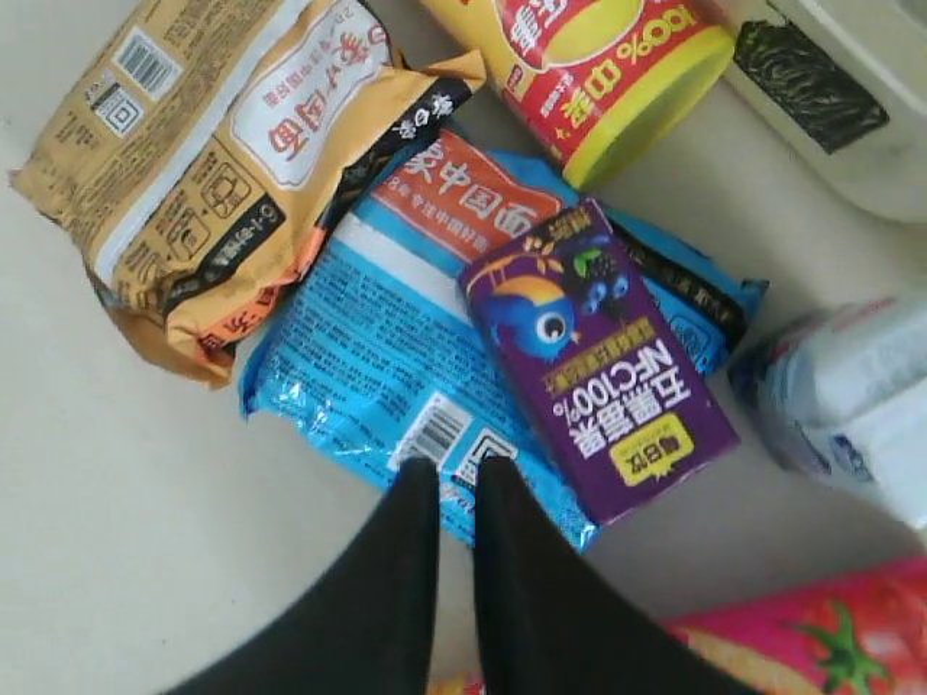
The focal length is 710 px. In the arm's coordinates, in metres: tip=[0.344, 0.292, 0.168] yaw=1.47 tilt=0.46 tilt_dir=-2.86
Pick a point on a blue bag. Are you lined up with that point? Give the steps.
Blue bag: pixel (375, 375)
Going straight down, the gripper lands at: (516, 436)
Gap right in the picture ≈ -0.050 m
Gap up in the picture ≈ 0.019 m
Picture right, in the arm's axes = (cos(yaw), sin(yaw)) = (cos(1.47), sin(1.47)) = (0.101, 0.995)
Picture up, in the arm's axes = (-sin(yaw), cos(yaw)) = (-0.995, 0.101)
Move = gap right × picture right + gap up × picture up = -0.050 × (0.101, 0.995) + 0.019 × (-0.995, 0.101) = (-0.024, -0.048) m
Target = tip + move = (0.344, 0.292) + (-0.024, -0.048) = (0.320, 0.244) m
Distance to move = √((-0.024)² + (-0.048)²) = 0.054 m
Lined up (within 0.02 m)? 0.054 ≥ 0.02, so no
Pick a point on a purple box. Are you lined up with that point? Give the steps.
Purple box: pixel (596, 355)
Going straight down, the gripper lands at: (516, 436)
Gap right in the picture ≈ 0.025 m
Gap up in the picture ≈ 0.028 m
Picture right, in the arm's axes = (cos(yaw), sin(yaw)) = (cos(1.47), sin(1.47)) = (0.101, 0.995)
Picture up, in the arm's axes = (-sin(yaw), cos(yaw)) = (-0.995, 0.101)
Move = gap right × picture right + gap up × picture up = 0.025 × (0.101, 0.995) + 0.028 × (-0.995, 0.101) = (-0.025, 0.028) m
Target = tip + move = (0.344, 0.292) + (-0.025, 0.028) = (0.319, 0.320) m
Distance to move = √((-0.025)² + 0.028²) = 0.038 m
Lined up (within 0.02 m)? 0.038 ≥ 0.02, so no
